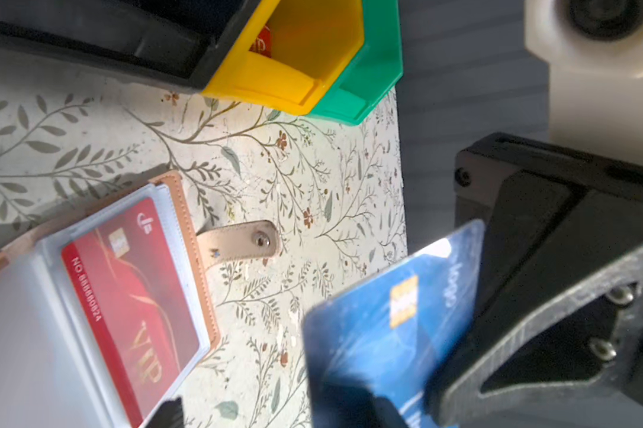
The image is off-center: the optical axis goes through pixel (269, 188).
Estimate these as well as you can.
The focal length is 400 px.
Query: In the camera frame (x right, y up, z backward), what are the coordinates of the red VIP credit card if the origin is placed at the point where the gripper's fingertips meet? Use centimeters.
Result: (-6.7, 2.2, -8.1)
